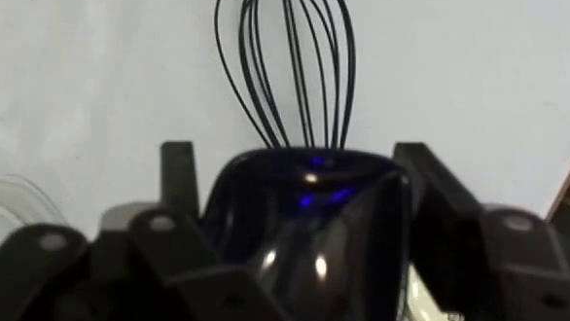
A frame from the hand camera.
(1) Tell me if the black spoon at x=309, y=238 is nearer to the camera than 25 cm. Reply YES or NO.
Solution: YES
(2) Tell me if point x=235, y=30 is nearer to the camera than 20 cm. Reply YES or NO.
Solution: NO
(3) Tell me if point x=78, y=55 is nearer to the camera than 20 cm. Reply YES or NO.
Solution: NO
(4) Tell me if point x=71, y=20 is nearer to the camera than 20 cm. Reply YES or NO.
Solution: NO
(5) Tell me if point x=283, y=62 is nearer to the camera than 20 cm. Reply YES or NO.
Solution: NO
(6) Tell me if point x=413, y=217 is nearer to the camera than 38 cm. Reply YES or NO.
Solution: YES
